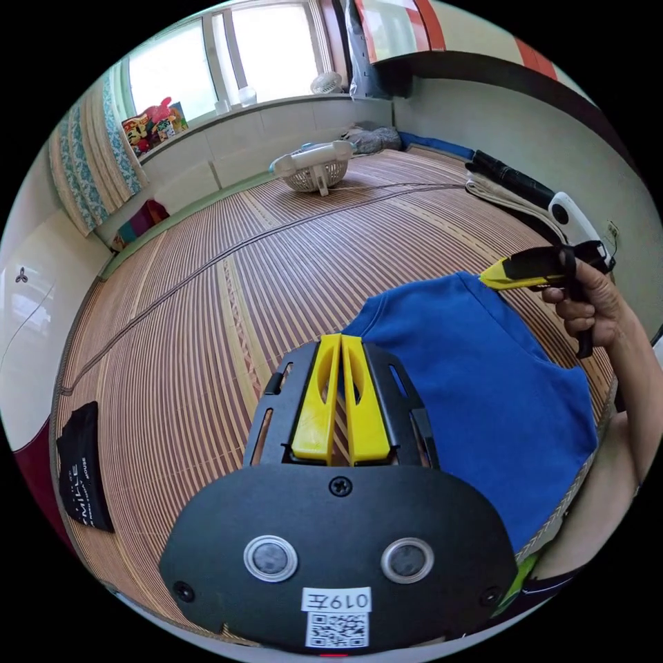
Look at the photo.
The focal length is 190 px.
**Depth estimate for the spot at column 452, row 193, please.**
The depth is 79.9 centimeters.

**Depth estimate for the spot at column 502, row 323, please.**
The depth is 31.6 centimeters.

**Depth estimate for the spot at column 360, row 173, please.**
The depth is 110.9 centimeters.

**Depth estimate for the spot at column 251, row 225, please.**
The depth is 78.7 centimeters.

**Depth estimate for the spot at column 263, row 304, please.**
The depth is 47.3 centimeters.

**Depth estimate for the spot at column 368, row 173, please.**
The depth is 108.8 centimeters.

